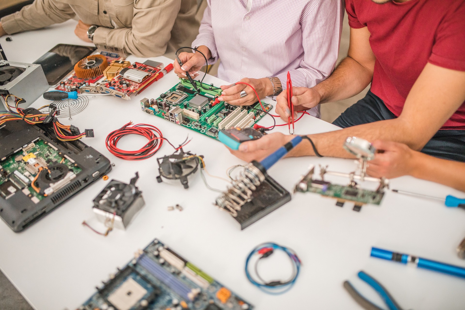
Operator: What distance separates the red probe wire near x=270, y=114 from the green motherboard near x=202, y=109? Answer in a sentence.
Robot: The red probe wire near x=270, y=114 and the green motherboard near x=202, y=109 sit about 14 cm from each other.
Operator: How wide is the blue test lead cable near x=274, y=284, for grasping purposes? Answer in a sentence.
Robot: In reality, the blue test lead cable near x=274, y=284 is 8 cm wide.
Operator: From end to end, how long is the green motherboard near x=202, y=109? Answer in a sentence.
Robot: The overall length of the green motherboard near x=202, y=109 works out to 26 cm.
Operator: The colorful wire bundle near x=138, y=131: how long? Answer in a sentence.
Robot: The estimated length of the colorful wire bundle near x=138, y=131 is 17 cm.
